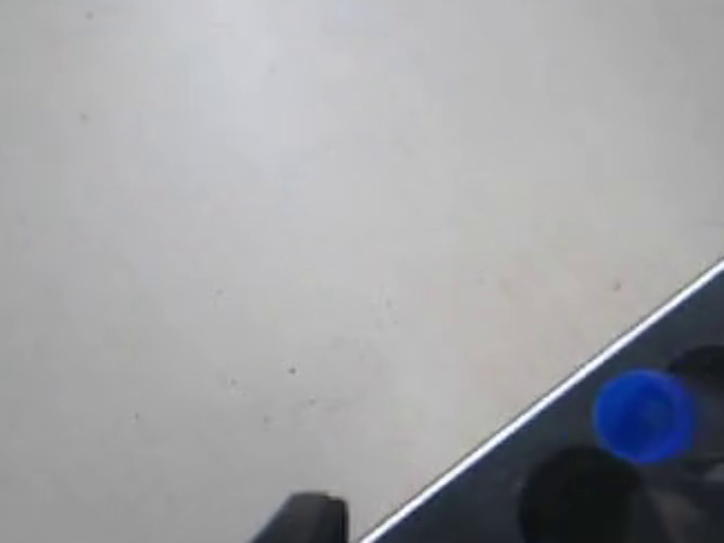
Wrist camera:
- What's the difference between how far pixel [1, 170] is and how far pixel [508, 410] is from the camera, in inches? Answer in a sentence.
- The gap is 2.3 in.
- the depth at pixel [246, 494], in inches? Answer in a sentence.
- Its depth is about 10.7 in.
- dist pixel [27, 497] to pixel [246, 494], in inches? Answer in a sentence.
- I get 2.3 in.
